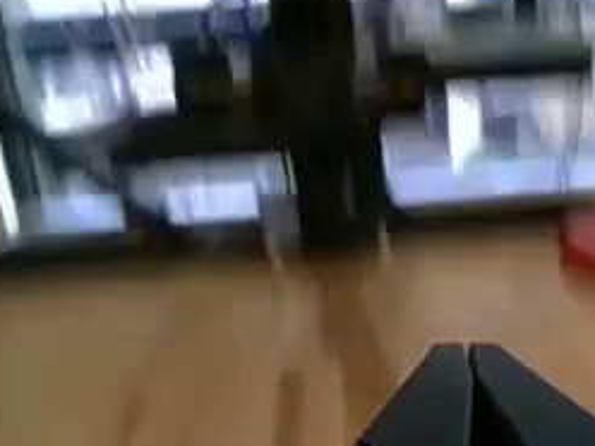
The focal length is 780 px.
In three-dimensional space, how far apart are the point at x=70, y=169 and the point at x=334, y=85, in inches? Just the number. 12.4
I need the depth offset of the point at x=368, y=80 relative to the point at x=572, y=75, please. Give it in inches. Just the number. -16.9
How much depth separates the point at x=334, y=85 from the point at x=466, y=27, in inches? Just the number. 29.3
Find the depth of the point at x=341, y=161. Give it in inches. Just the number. 29.9
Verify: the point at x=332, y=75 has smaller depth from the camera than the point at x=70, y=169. yes
